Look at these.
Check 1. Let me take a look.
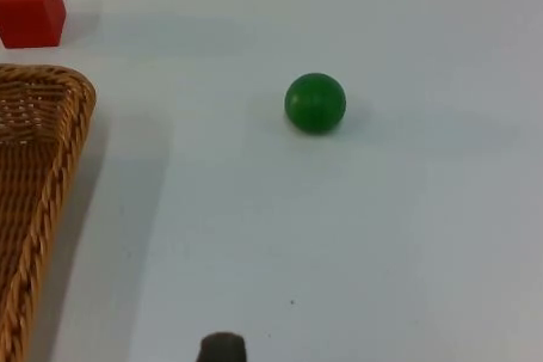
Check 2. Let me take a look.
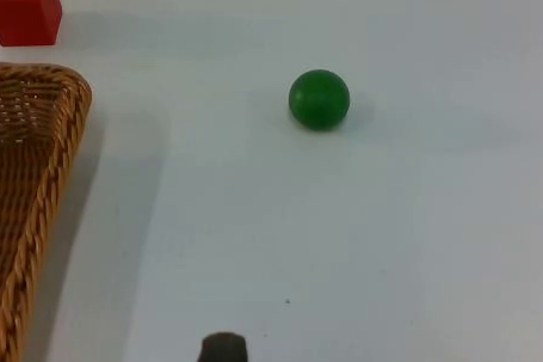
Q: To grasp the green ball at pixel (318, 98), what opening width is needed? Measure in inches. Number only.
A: 1.7
